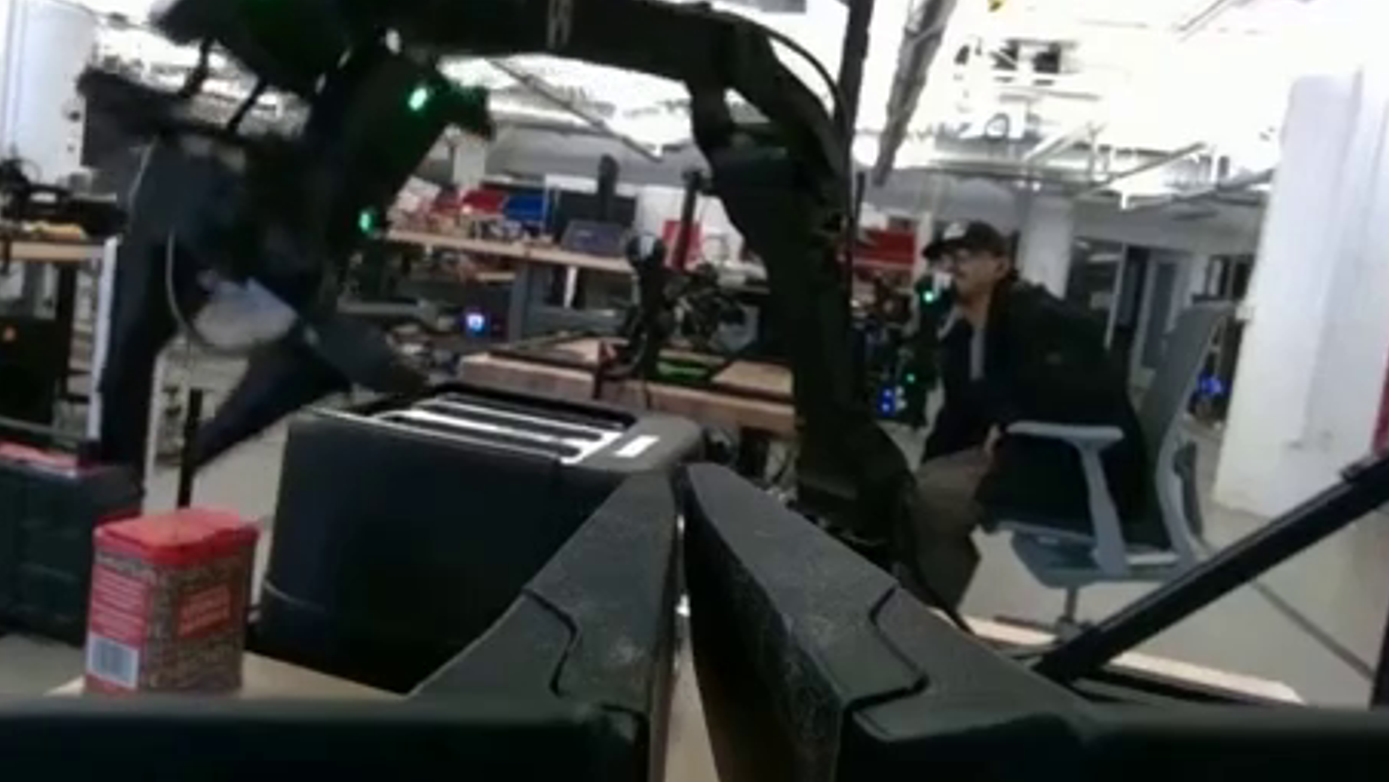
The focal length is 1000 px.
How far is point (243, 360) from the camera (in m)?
0.437
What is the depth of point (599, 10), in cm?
51.5
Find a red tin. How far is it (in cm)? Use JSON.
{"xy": [170, 605], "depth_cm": 43.8}
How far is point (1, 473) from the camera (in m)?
2.593
